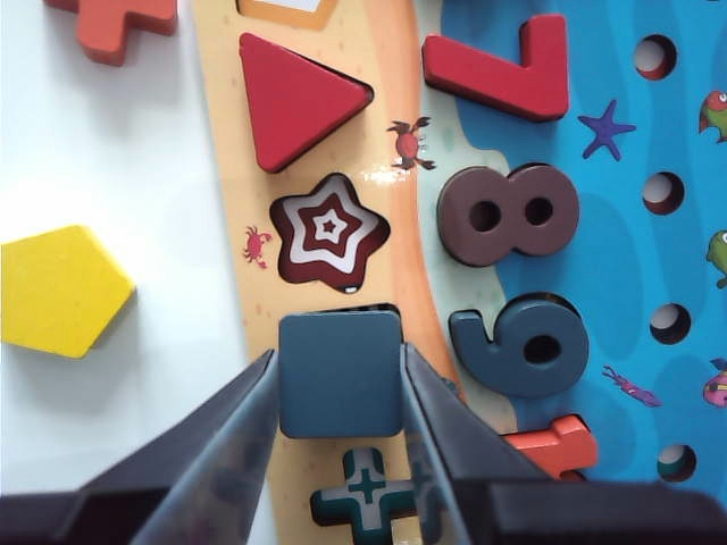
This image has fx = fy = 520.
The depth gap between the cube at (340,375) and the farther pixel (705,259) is 2.1cm.
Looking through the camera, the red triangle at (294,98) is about 13.7cm away.
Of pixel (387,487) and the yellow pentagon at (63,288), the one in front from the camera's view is the yellow pentagon at (63,288).
